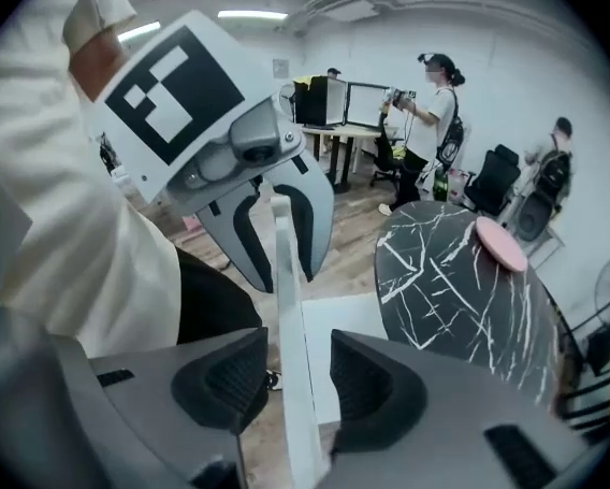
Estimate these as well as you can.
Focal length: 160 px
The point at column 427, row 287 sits 29.3 centimeters from the camera.
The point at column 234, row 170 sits 9.3 centimeters from the camera.
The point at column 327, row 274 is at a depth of 113.6 centimeters.
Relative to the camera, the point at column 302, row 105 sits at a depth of 127.8 centimeters.
